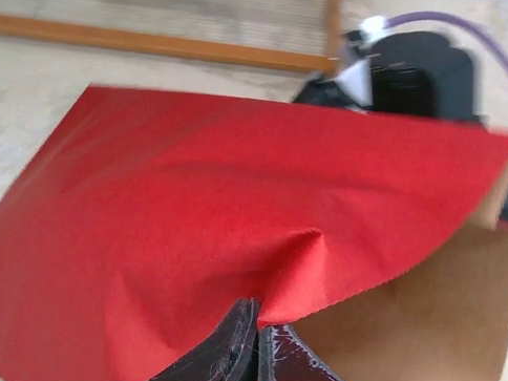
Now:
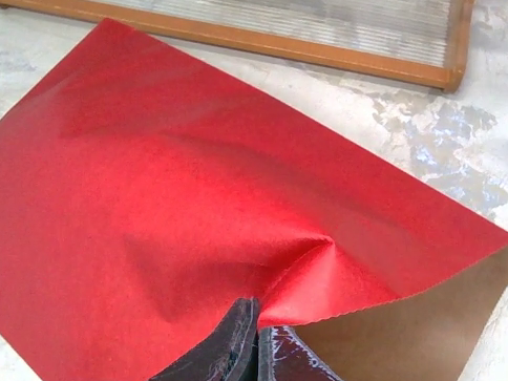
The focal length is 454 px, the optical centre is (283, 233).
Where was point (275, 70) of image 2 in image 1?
[170, 69]
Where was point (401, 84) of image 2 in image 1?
[287, 73]
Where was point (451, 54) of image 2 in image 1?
[328, 43]
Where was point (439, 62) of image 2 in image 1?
[319, 51]
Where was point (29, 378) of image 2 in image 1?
out of view
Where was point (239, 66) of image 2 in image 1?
[135, 68]
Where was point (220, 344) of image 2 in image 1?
on the gripper
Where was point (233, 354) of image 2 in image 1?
on the gripper
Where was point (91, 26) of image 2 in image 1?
out of view
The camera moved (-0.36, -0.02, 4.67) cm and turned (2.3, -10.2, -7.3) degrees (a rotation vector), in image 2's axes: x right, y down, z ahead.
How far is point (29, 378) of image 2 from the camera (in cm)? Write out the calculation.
Match in image 1: out of view, so can't triangulate
Depth ≈ 37.6 cm
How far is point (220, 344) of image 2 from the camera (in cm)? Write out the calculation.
Match in image 1: it moves with the camera, so can't triangulate
Depth ≈ 10.0 cm
